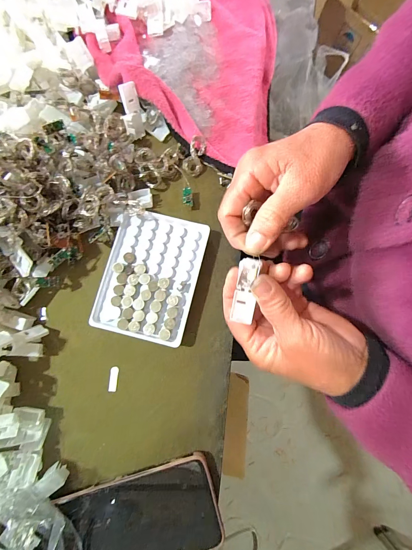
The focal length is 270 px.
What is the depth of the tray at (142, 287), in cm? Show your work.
Endpoints: (165, 215), (133, 337)
Physical size ≈ 13.3 cm
Apparent size = sqrt((165 - 133)^2 + (337 - 215)^2) = 126 px
Distance from the camera = focal length * physical size / apparent size = 270 * 13.3 / 126 = 28.5 cm
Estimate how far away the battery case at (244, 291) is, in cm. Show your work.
Endpoints: (252, 257), (240, 323)
Physical size ≈ 5.8 cm
Apparent size = sqrt((252 - 240)^2 + (323 - 257)^2) = 67 px
Distance from the camera = focal length * physical size / apparent size = 270 * 5.8 / 67 = 23.4 cm
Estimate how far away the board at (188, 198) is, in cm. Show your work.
Endpoints: (187, 186), (188, 206)
Physical size ≈ 2.2 cm
Apparent size = sqrt((188 - 187)^2 + (206 - 186)^2) = 20 px
Distance from the camera = focal length * physical size / apparent size = 270 * 2.2 / 20 = 29.7 cm
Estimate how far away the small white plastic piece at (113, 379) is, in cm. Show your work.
Endpoints: (115, 366), (111, 392)
Physical size ≈ 2.7 cm
Apparent size = sqrt((115 - 111)^2 + (392 - 366)^2) = 26 px
Distance from the camera = focal length * physical size / apparent size = 270 * 2.7 / 26 = 28.0 cm
